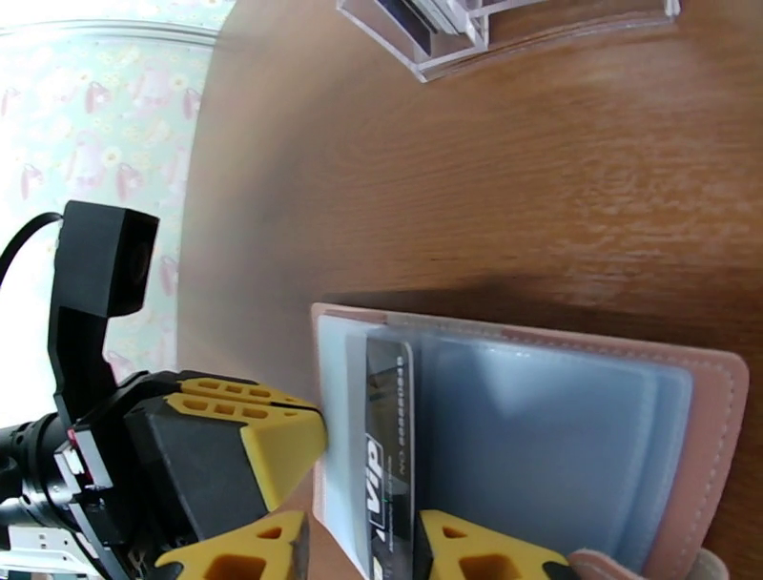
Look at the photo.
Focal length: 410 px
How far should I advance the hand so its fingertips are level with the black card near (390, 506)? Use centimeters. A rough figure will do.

1

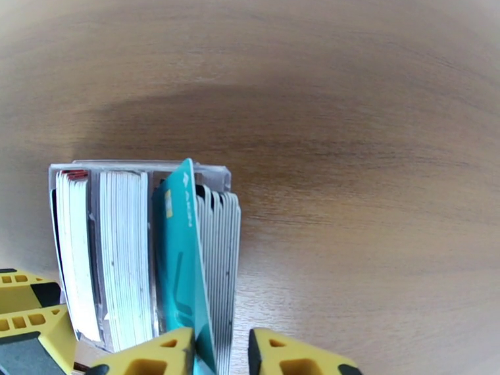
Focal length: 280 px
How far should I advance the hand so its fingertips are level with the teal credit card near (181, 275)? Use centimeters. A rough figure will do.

1

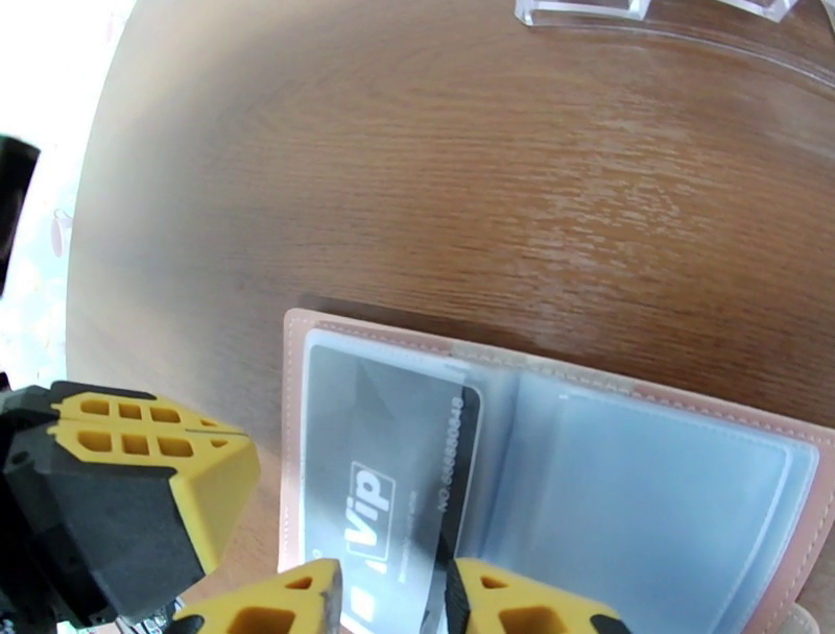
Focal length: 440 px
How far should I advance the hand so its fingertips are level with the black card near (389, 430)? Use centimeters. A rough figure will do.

3

